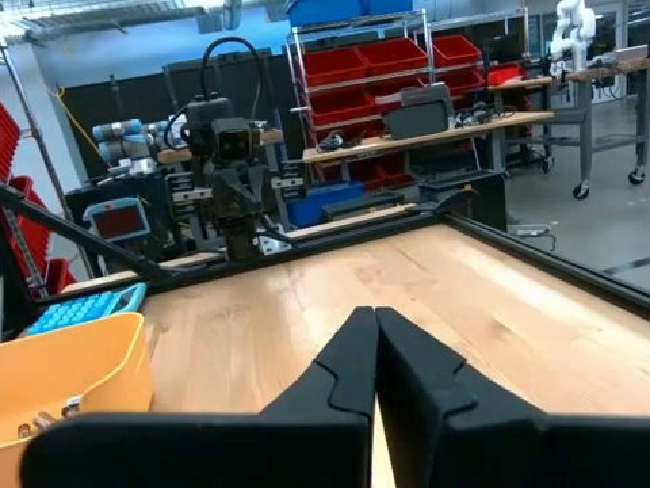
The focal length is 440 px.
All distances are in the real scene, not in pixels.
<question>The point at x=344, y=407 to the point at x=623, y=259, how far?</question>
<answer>approx 245.1 cm</answer>
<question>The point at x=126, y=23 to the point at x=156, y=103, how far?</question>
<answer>approx 100.9 cm</answer>
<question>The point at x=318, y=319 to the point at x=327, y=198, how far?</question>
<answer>approx 219.6 cm</answer>
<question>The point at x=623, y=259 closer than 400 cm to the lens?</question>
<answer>Yes</answer>
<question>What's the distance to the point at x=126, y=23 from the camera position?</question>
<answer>357.0 cm, roughly.</answer>
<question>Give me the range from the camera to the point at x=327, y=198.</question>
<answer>About 267.9 cm.</answer>
